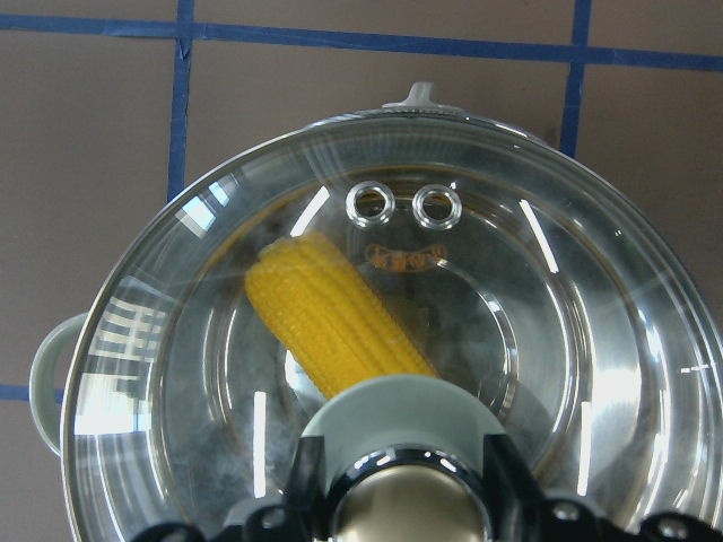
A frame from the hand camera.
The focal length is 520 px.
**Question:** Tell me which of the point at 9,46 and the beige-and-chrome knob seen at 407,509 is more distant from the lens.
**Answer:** the point at 9,46

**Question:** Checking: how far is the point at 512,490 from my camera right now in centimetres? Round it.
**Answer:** about 12 cm

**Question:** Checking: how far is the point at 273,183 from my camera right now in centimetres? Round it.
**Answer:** about 21 cm

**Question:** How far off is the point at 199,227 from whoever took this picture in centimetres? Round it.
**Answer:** about 20 cm

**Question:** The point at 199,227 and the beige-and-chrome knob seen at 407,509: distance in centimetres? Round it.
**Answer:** about 13 cm

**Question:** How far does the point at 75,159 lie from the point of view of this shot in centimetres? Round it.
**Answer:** about 33 cm

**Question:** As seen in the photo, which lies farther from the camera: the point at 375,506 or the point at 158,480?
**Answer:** the point at 158,480

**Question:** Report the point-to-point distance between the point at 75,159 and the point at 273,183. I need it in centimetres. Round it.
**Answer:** about 20 cm

